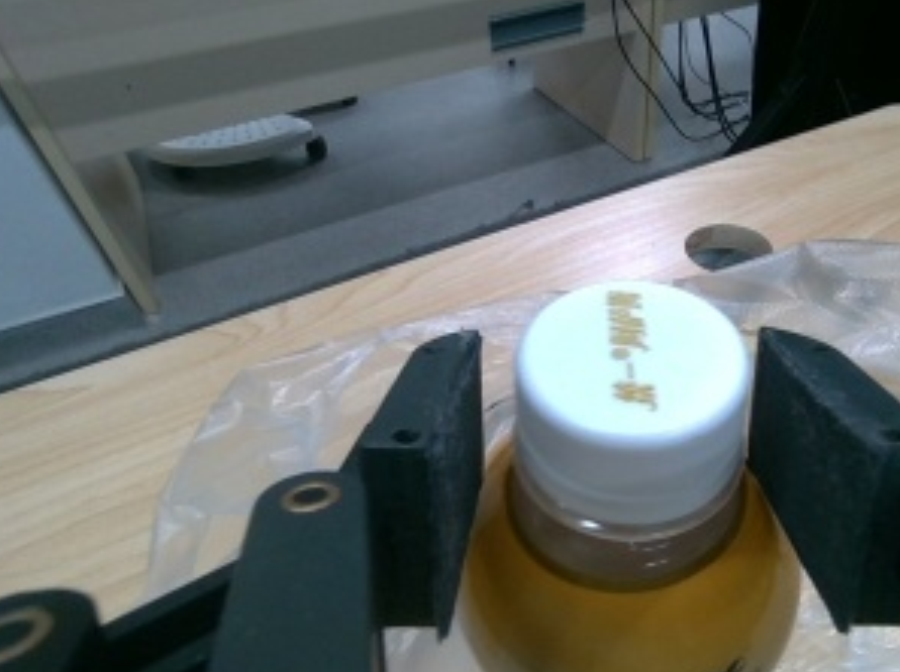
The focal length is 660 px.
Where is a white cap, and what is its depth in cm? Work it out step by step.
Location: (631, 352)
Edges: (631, 283), (631, 522)
Span in the image = 522 - 283 = 239 px
Physical span ≈ 2.7 cm
Distance from the camera = focal length * physical span / span in the image = 660 * 2.7 / 239 = 7.5 cm
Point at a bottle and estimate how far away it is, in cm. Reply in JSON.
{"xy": [631, 591], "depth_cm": 7.7}
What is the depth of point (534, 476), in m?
0.074
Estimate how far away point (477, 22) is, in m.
1.266
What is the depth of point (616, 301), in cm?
7.7
